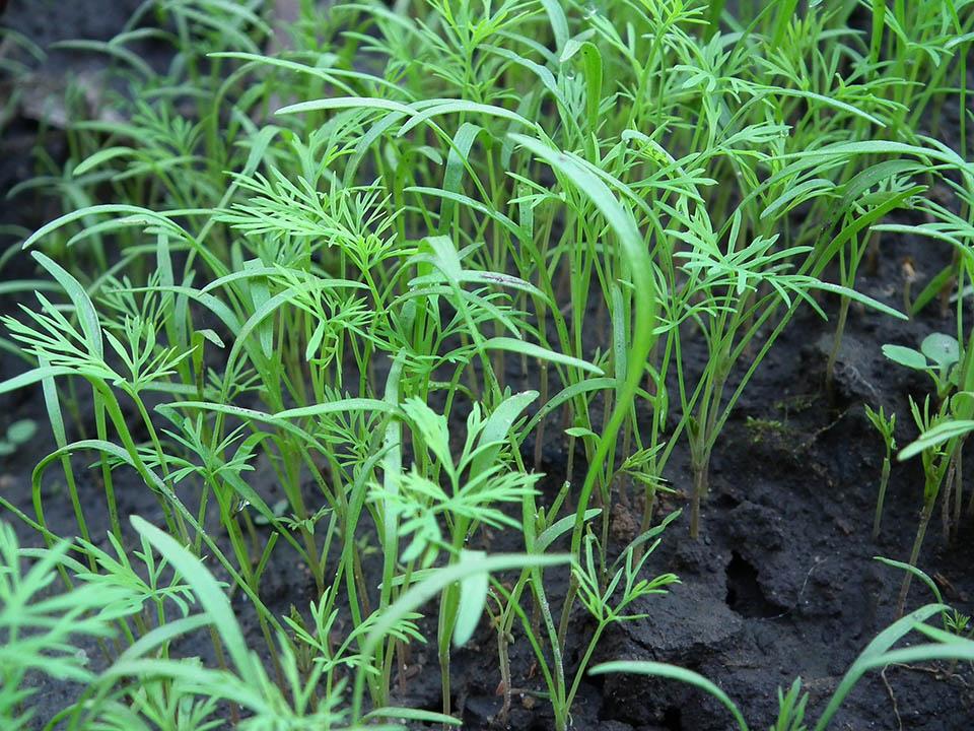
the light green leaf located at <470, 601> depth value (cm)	22.7
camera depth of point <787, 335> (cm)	36.2
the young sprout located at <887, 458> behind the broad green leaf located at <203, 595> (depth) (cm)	6.2
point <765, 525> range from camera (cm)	32.0
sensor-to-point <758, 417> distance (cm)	34.2
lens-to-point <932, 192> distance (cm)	38.0
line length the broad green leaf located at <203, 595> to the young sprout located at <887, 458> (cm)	14.4
